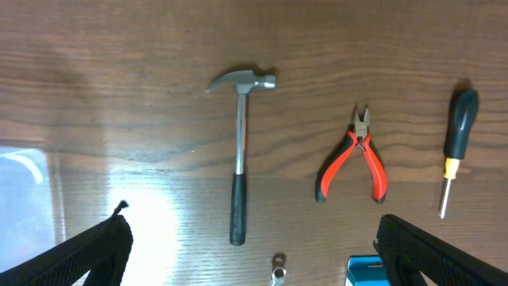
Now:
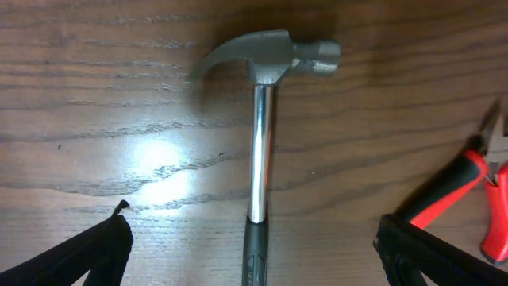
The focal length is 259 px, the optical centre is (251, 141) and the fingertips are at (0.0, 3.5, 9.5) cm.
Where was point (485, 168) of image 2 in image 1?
[356, 139]
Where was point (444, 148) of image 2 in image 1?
[337, 131]
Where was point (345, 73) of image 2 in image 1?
[281, 91]
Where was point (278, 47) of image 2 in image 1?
[248, 77]
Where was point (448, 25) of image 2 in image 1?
[325, 70]
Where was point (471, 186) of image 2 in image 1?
[350, 150]
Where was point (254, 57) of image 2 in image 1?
[238, 80]
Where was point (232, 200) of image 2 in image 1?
[224, 164]
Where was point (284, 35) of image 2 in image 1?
[251, 72]
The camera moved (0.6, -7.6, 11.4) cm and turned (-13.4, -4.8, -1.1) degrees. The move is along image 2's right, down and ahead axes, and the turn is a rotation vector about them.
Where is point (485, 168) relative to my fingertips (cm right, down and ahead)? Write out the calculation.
In image 1: (356, 139)
Lens distortion: small
With the camera's turn undone = (356, 139) rotated by (13.4, 4.8, 1.1) degrees = (387, 78)
Parallax in x = 387 − 485 = -98 px
Pixels from centre = 387 − 251 = 136 px
Depth = (focal length × move right − pixels from centre × move ahead) ÷ parallax = (259 × 0.6 − 136 × 11.4) ÷ (-98) = (155.4 − 1550.4) ÷ (-98) = -1395 ÷ (-98) = 14.2 cm
Right of the camera ≈ 13.0 cm
Down from the camera ≈ 1.5 cm
From the fingertips = (right, down, depth) − fingertips = (13.0, 1.5, 14.2) − (0.0, 3.5, 9.5) = (13.0, -2.0, 4.7) cm
Between the fingers? no
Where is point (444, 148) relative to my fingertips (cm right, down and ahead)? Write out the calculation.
In image 1: (337, 131)
Lens distortion: small
With the camera's turn undone = (337, 131) rotated by (13.4, 4.8, 1.1) degrees = (367, 69)
Parallax in y = 69 − 148 = -79 px
Pixels from centre = 69 − 141 = -72 px
Depth = (focal length × move down − pixels from centre × move ahead) ÷ parallax = (259 × (-7.6) − (-72) × 11.4) ÷ (-79) = (-1968.4 − (-820.8)) ÷ (-79) = -1147.6 ÷ (-79) = 14.5 cm
Right of the camera ≈ 11.0 cm
Down from the camera ≈ 0.4 cm
From the fingertips = (right, down, depth) − fingertips = (11.0, 0.4, 14.5) − (0.0, 3.5, 9.5) = (11.0, -3.1, 5.0) cm
Between the fingers? no
